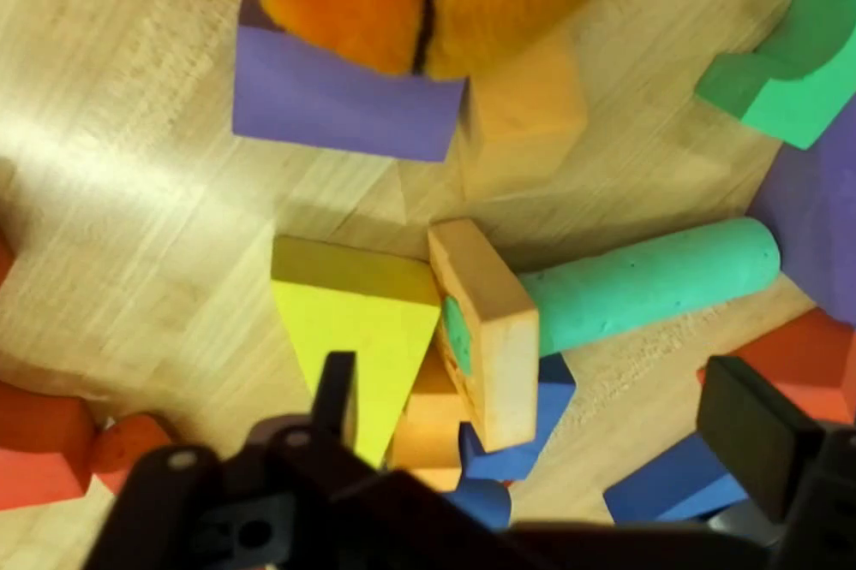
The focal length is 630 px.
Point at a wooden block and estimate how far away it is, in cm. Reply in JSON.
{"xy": [510, 359], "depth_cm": 23.9}
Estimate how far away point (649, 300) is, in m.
0.275
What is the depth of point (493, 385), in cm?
24.5
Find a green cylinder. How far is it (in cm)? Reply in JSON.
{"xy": [650, 276], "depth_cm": 27.5}
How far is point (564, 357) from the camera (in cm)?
35.7
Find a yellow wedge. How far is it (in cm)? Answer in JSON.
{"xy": [356, 313], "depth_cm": 26.7}
